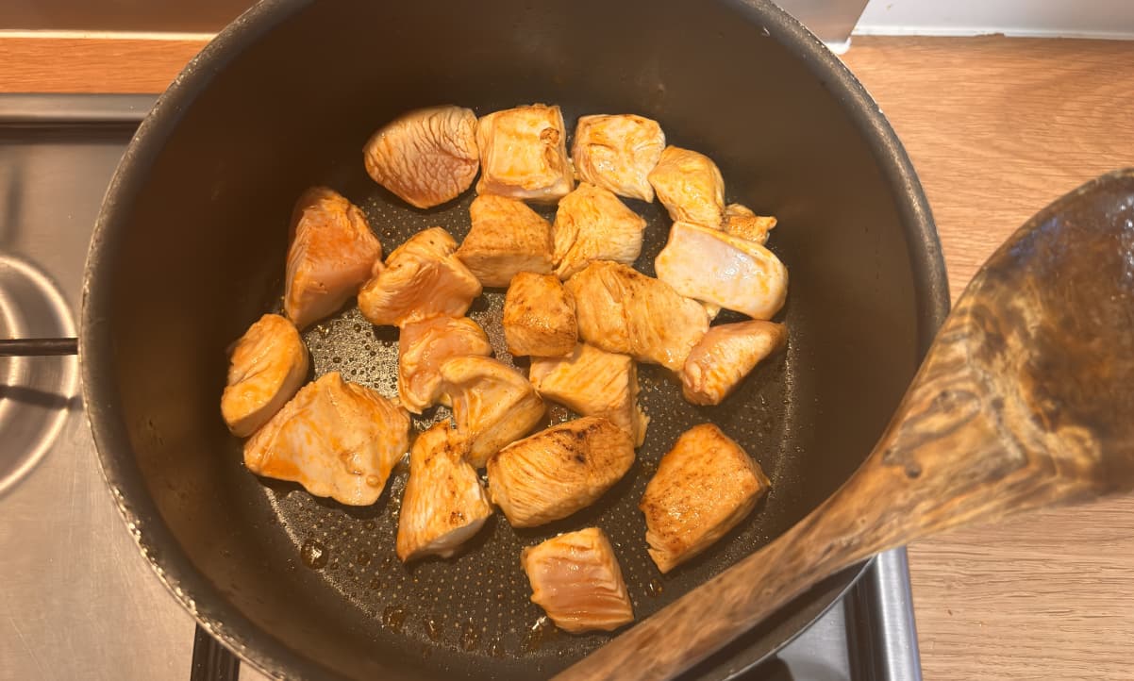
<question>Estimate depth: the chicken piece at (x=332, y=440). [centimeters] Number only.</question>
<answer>23.5</answer>
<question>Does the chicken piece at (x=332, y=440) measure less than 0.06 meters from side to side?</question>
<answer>yes</answer>
